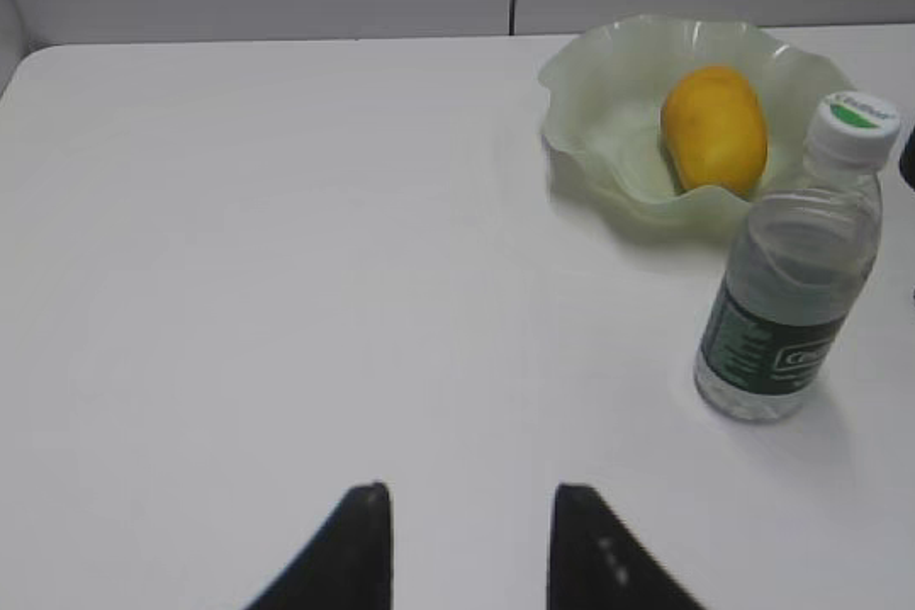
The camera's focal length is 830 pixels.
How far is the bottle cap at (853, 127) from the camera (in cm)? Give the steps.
True span ≈ 3.1 cm
Opposite edges: (841, 167), (865, 94)
Span in pixels = sqrt((865 - 841)^2 + (167 - 94)^2) = 77 px
Depth = focal length * true span / span in pixels = 830 * 3.1 / 77 = 33.4 cm
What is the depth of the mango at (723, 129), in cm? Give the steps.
True span ≈ 6.5 cm
Opposite edges: (662, 129), (766, 129)
Span in pixels = 766 - 662 = 104 px
Depth = focal length * true span / span in pixels = 830 * 6.5 / 104 = 51.9 cm
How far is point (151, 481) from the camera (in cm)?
39.6
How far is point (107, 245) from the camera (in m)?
0.509
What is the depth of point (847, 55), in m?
0.688
